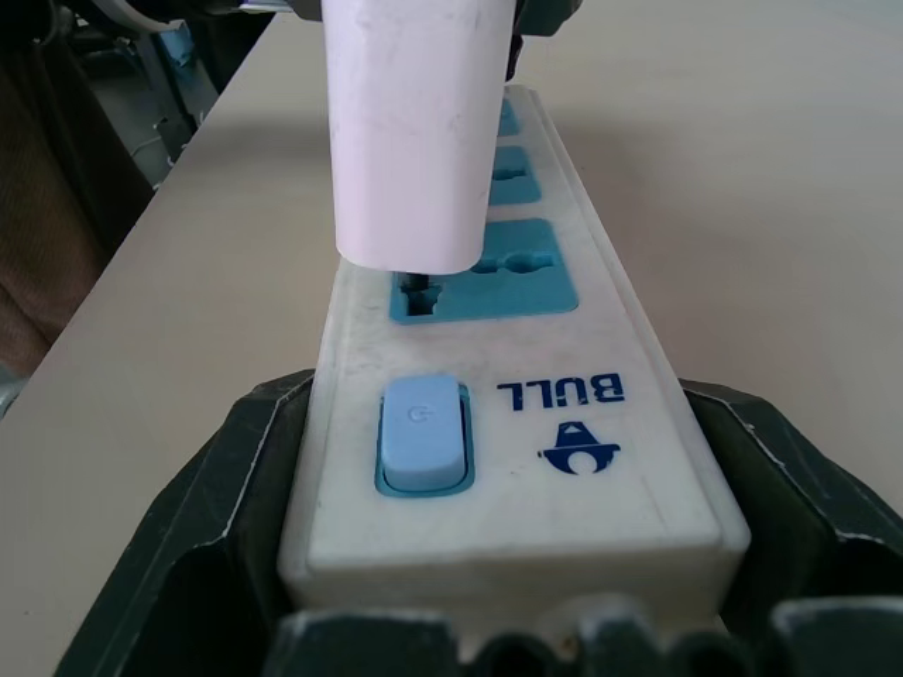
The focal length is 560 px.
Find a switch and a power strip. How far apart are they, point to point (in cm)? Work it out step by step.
Switch: at (421, 429), depth ~ 7.1 cm
Power strip: at (597, 494), depth ~ 6.7 cm
Difference across the image ~ 2.2 cm
Depth difference = 7.1 - 6.7 = 0.4 cm
Distance = sqrt(difference across the image**2 + depth difference**2) = sqrt(2.2**2 + 0.4**2) = 2.2 cm
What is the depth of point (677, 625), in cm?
7.0
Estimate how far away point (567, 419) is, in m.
0.075
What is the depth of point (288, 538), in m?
0.065
